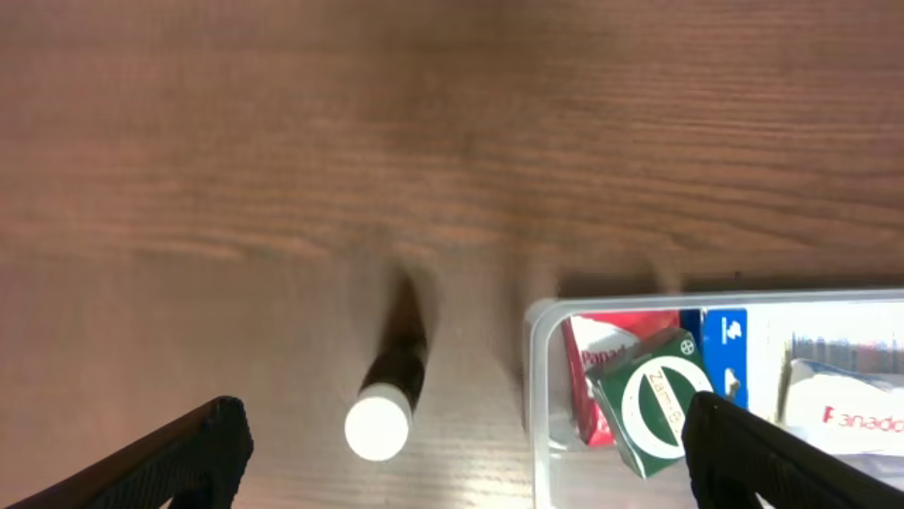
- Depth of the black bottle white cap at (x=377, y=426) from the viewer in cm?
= 21.0
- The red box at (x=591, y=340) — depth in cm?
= 28.6
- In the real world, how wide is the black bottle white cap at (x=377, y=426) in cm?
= 2.9
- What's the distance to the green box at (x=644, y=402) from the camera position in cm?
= 25.7
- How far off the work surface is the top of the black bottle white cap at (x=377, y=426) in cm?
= 11.3
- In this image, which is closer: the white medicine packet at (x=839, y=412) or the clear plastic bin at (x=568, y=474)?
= white medicine packet
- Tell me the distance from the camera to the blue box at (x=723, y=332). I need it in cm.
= 29.5
